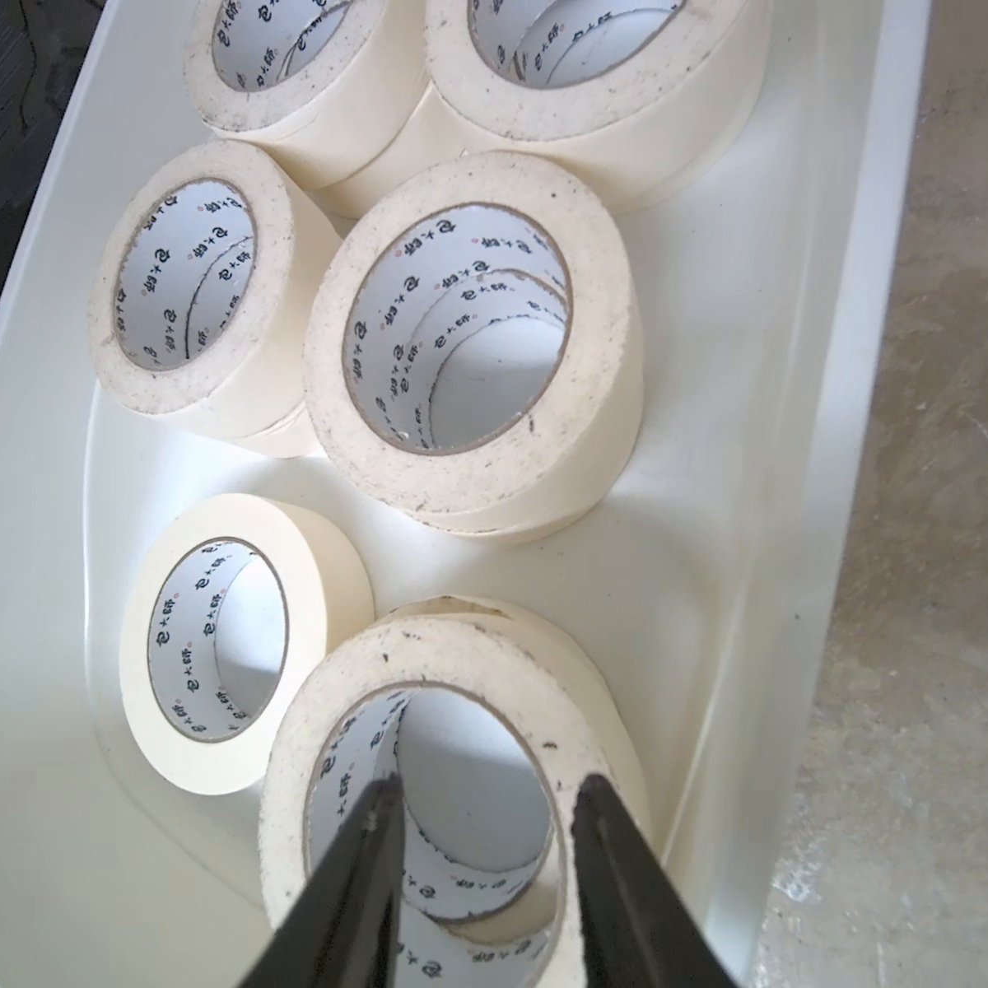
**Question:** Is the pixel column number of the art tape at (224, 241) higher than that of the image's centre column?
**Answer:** no

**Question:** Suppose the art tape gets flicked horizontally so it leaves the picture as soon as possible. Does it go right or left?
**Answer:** left

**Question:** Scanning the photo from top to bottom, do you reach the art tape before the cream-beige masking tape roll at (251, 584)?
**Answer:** yes

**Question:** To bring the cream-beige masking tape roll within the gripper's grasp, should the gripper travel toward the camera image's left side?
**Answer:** yes

